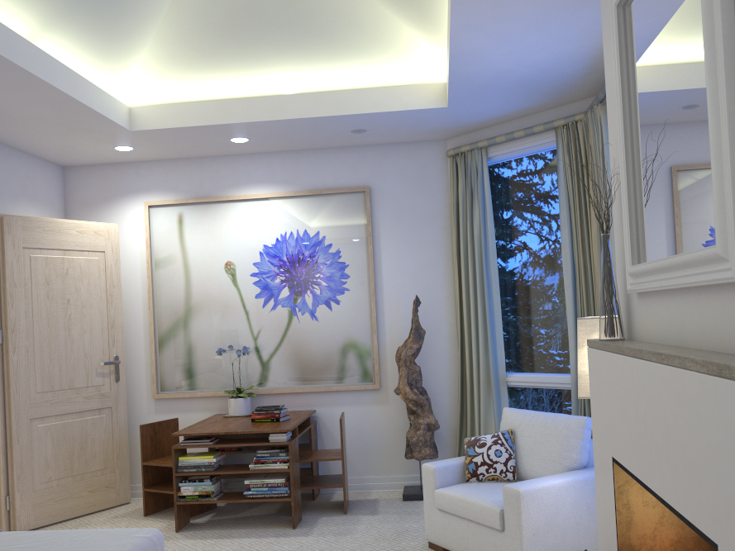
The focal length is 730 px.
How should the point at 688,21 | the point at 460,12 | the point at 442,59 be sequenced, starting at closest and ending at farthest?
the point at 688,21 < the point at 460,12 < the point at 442,59

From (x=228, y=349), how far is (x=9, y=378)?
1446mm

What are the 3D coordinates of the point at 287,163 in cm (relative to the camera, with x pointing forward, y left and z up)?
(541, 59, 82)

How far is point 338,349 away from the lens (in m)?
5.29

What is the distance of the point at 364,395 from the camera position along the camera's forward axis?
207 inches

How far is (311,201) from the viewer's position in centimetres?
537

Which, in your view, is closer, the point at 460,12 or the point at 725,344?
the point at 725,344

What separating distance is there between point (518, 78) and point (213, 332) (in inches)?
111

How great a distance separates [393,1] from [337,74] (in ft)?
2.28

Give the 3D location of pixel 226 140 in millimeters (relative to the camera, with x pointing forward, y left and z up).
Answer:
(5009, 950, 916)

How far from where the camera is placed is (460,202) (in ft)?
16.7

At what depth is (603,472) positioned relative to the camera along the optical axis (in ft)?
7.78

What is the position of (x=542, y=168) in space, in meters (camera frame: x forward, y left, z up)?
(4.76, -1.14, 0.69)

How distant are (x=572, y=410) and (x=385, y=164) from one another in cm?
217

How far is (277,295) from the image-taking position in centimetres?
536

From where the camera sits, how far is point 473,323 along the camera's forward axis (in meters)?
4.99

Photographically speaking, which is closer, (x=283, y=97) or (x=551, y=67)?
(x=551, y=67)

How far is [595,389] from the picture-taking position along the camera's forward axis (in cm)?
243

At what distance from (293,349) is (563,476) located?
2452mm

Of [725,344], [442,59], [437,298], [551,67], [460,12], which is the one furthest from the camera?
[437,298]

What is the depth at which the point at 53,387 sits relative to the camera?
15.9 feet

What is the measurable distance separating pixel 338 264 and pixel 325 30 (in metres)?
1.68
